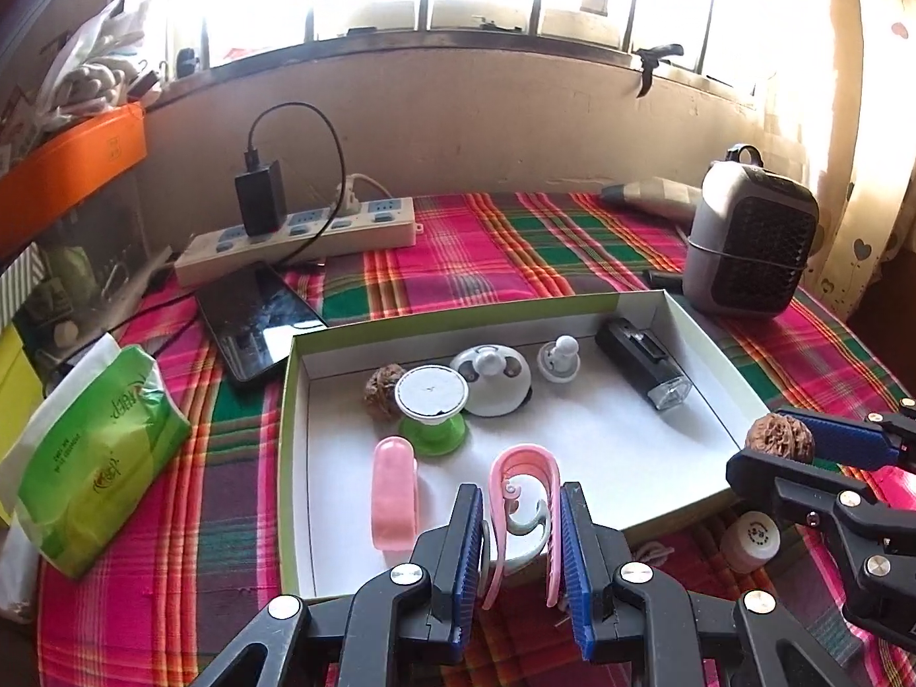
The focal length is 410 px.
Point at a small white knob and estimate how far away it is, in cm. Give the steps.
Pixel: (560, 361)
Endpoints: (536, 363), (580, 357)
Size in the image = sqrt((580 - 536)^2 + (363 - 357)^2) = 44 px
True size ≈ 2.5 cm
Depth = focal length * true size / size in the image = 410 * 2.5 / 44 = 23.3 cm
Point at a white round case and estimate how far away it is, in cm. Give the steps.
Pixel: (491, 379)
Endpoints: (484, 345), (505, 414)
Size in the image = sqrt((505 - 484)^2 + (414 - 345)^2) = 72 px
True size ≈ 3.8 cm
Depth = focal length * true size / size in the image = 410 * 3.8 / 72 = 21.6 cm
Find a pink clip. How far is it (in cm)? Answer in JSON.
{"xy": [526, 511], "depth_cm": 12.1}
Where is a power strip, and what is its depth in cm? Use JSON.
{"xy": [295, 240], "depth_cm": 31.1}
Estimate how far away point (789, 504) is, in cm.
10.1
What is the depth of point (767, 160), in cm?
43.6
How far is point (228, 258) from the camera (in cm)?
29.4
